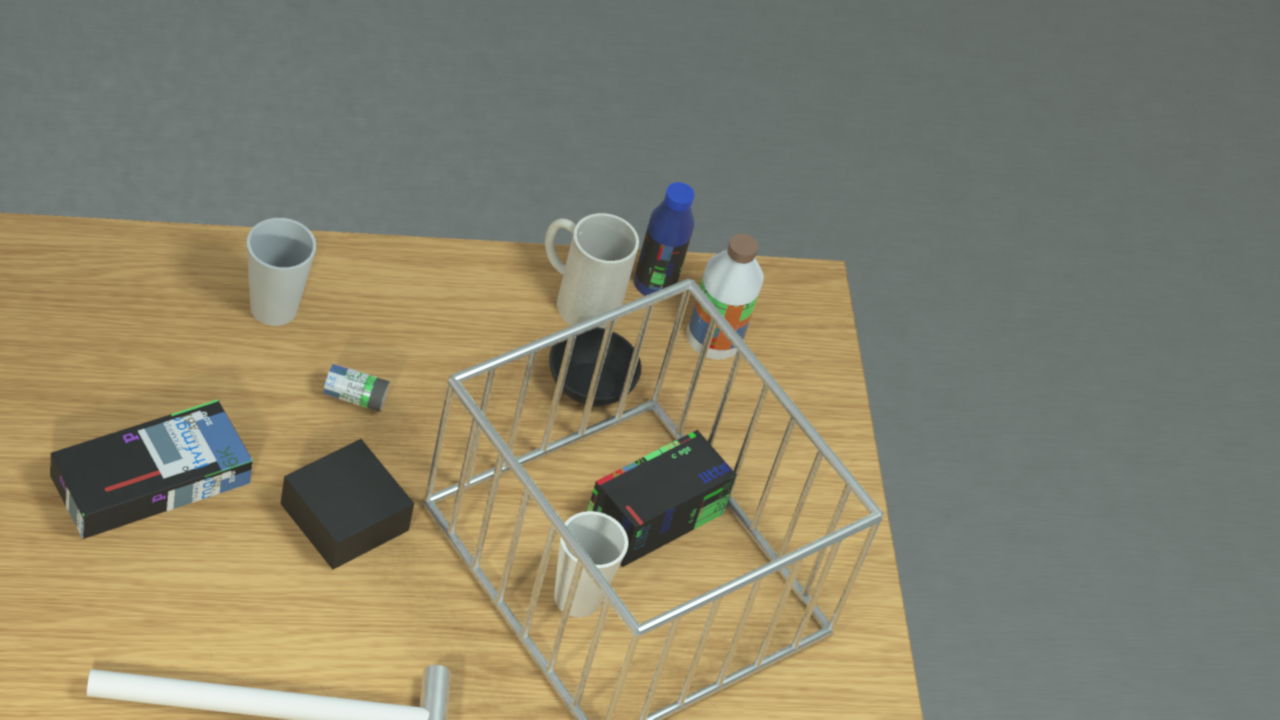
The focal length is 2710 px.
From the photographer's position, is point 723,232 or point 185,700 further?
point 723,232

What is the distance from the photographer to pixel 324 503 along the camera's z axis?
262.5cm

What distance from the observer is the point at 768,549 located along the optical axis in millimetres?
2733

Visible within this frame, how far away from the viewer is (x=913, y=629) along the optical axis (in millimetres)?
3853

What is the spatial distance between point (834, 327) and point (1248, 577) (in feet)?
4.346

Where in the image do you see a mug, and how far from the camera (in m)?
(593, 265), 2.807 m

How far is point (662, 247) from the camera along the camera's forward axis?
9.412 feet

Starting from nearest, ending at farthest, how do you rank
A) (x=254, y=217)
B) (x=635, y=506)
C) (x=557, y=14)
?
(x=635, y=506) → (x=254, y=217) → (x=557, y=14)

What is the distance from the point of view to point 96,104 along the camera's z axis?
4.200 meters

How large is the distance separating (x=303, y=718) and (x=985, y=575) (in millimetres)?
1644

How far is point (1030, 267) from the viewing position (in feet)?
14.256

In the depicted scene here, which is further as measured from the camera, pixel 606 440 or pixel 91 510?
pixel 606 440

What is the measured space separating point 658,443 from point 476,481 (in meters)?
0.206

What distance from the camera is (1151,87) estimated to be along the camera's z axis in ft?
15.318

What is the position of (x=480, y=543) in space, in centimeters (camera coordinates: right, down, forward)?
(-15.4, 17.8, 262.1)

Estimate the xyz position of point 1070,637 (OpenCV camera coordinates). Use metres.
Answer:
(0.620, 0.399, 3.895)

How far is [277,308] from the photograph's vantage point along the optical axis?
109.72 inches

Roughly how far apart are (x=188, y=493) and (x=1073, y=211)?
2173 millimetres

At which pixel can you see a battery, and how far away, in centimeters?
[356,387], 274.5 centimeters
